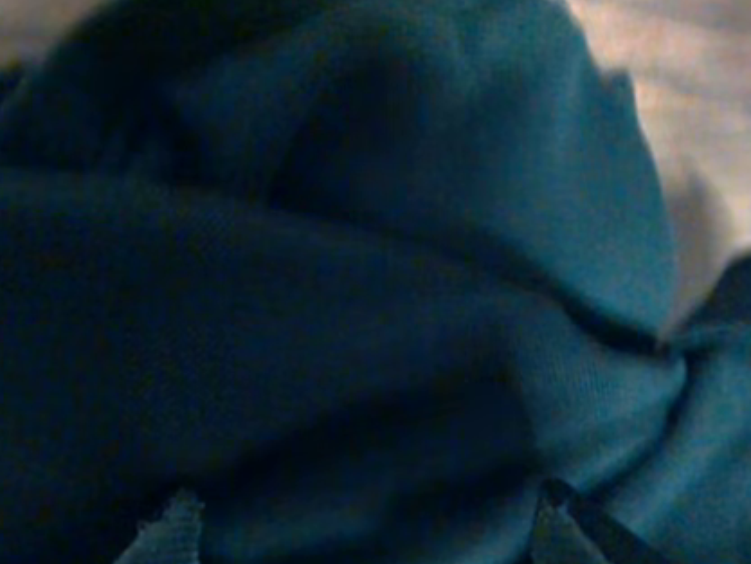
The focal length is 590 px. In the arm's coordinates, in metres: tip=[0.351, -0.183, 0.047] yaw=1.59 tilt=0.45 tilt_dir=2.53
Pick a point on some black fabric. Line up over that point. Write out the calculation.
Black fabric: pixel (244, 260)
Spot straight below the gripper: (333, 488)
Gap right in the picture ≈ -0.015 m
Gap up in the picture ≈ 0.040 m
Picture right, in the arm's axes = (cos(yaw), sin(yaw)) = (cos(1.59), sin(1.59)) = (-0.019, 1.000)
Picture up, in the arm's axes = (-sin(yaw), cos(yaw)) = (-1.000, -0.019)
Move = gap right * picture right + gap up * picture up = -0.015 * (-0.019, 1.000) + 0.040 * (-1.000, -0.019) = (-0.040, -0.016) m
Target = tip + move = (0.351, -0.183) + (-0.040, -0.016) = (0.311, -0.199) m
Length of the move = sqrt((-0.040)^2 + (-0.016)^2) = 0.043 m
Lined up before moving (within 0.02 m)? 0.043 >= 0.02, so no
